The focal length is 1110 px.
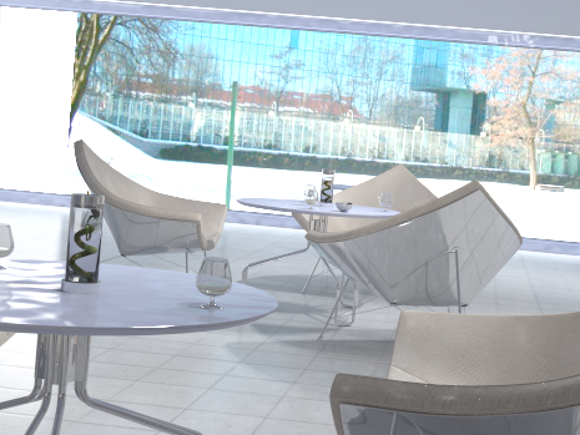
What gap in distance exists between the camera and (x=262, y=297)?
88.9 inches

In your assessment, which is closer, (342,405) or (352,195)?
(342,405)

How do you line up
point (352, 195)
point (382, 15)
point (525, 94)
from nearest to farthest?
point (352, 195) → point (382, 15) → point (525, 94)

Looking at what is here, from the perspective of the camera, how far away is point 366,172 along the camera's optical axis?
1202cm

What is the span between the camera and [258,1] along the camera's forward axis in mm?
10325

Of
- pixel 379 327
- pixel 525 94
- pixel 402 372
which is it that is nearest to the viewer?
pixel 402 372

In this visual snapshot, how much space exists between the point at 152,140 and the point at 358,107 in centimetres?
232

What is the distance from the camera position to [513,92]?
11698mm

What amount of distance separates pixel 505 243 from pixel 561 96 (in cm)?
748

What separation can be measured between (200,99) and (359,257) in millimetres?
8051

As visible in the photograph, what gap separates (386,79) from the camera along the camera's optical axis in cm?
1192

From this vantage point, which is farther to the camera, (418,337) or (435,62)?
(435,62)

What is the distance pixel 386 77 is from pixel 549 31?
2441 millimetres

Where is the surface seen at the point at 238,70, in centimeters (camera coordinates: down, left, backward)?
(-162, 56, -1220)

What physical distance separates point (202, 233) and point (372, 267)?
1.14 m

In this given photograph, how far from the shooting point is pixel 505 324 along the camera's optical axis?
2606 mm

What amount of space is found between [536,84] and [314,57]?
2421 millimetres

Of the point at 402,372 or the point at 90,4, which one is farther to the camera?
the point at 90,4

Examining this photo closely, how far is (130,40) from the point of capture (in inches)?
488

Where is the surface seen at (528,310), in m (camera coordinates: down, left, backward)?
(0.53, -1.35, -6.18)

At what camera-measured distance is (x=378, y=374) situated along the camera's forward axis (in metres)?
4.17

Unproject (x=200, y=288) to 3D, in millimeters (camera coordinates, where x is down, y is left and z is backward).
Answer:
(130, 163, -2059)

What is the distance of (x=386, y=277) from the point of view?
448cm
